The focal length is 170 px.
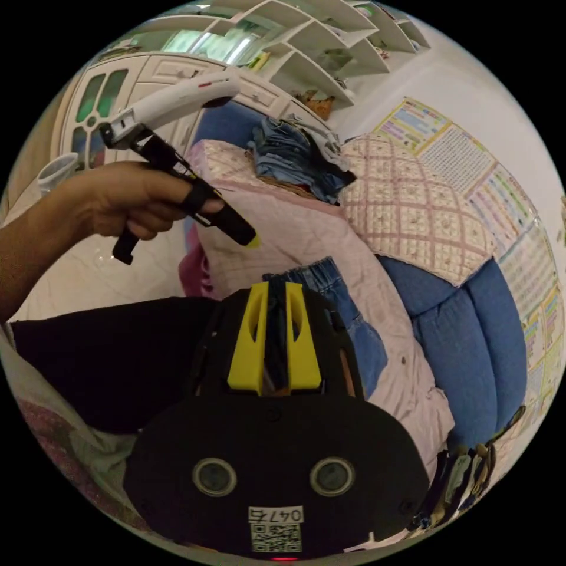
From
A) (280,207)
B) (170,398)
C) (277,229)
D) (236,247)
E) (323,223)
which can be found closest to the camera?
(170,398)

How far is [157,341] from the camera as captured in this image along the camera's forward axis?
0.24m

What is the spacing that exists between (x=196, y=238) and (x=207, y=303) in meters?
0.32

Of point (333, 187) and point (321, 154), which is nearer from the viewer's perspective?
point (321, 154)

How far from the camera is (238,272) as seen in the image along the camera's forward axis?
0.43 metres

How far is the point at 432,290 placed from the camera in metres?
0.85

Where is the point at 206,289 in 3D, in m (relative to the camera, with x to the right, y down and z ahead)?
(-0.245, 0.006, 0.477)

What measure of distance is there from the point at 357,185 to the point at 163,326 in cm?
145.4

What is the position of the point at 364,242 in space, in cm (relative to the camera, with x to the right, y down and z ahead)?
(58.3, -34.0, 112.5)

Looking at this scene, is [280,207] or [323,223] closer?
[280,207]

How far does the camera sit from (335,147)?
0.79m

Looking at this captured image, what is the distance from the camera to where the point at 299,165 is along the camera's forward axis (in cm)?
89.1

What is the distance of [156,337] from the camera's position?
24.3cm

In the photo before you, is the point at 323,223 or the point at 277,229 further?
the point at 323,223

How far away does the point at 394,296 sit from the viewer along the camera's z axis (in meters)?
0.96

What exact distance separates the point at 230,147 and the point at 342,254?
1.12 metres

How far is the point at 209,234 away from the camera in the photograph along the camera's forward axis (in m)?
0.48

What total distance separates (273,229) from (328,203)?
75.5cm

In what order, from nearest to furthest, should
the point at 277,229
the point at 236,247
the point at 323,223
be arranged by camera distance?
the point at 236,247 → the point at 277,229 → the point at 323,223

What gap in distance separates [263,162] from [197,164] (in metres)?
0.40

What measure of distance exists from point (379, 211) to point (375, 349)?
3.246 feet

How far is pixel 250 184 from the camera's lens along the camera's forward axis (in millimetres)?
747

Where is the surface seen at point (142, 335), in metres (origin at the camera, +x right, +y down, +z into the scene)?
(-0.262, 0.087, 0.231)
